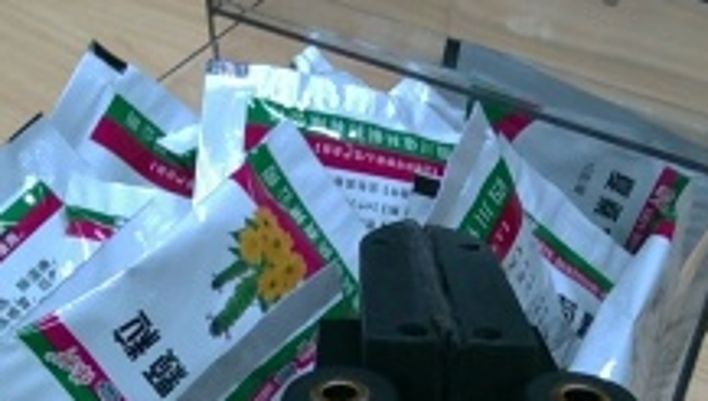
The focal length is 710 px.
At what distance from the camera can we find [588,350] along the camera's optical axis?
137mm

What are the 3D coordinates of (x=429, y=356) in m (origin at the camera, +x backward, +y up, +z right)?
(-0.080, -0.018, 0.009)

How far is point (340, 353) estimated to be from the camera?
9.1cm

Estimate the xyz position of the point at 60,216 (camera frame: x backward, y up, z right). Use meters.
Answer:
(-0.154, -0.004, -0.063)

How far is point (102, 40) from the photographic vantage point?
15.87 inches

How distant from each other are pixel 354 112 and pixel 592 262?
0.227ft

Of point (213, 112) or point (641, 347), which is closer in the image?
point (641, 347)

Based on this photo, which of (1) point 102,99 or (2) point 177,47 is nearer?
(1) point 102,99

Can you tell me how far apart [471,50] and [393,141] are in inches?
1.59

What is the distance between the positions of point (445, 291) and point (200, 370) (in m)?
0.057

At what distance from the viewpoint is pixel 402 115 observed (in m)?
0.182

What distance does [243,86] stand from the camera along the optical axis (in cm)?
16.7

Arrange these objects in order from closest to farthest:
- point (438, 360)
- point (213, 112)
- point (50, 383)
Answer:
point (438, 360), point (50, 383), point (213, 112)

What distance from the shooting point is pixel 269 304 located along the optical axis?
0.142 metres

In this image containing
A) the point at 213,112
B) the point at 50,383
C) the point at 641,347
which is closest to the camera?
the point at 50,383

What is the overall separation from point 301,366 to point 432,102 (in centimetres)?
8.1

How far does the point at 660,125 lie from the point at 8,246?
0.152m

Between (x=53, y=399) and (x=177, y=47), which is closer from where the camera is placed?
(x=53, y=399)

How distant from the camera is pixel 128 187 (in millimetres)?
161

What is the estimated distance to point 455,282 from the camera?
9.6 cm

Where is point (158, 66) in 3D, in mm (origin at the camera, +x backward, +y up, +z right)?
(-385, 70, -104)

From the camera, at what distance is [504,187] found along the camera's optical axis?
0.160 metres
